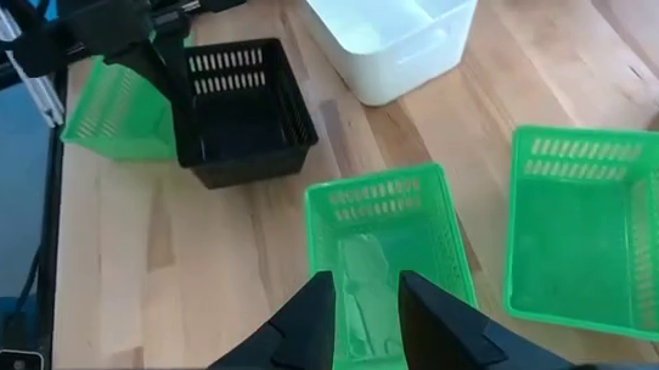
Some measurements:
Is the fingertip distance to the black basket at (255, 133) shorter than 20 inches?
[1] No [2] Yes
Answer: [2] Yes
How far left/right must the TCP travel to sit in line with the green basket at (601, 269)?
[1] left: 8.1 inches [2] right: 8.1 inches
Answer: [2] right: 8.1 inches
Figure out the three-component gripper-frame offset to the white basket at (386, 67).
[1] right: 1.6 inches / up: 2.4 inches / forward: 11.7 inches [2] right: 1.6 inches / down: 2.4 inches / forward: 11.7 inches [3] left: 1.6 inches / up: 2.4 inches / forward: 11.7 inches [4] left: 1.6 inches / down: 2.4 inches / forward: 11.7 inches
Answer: [1] right: 1.6 inches / up: 2.4 inches / forward: 11.7 inches
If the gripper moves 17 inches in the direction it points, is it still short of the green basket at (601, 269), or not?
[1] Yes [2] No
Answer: [2] No
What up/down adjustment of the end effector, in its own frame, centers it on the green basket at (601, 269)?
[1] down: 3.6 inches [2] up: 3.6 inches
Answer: [1] down: 3.6 inches
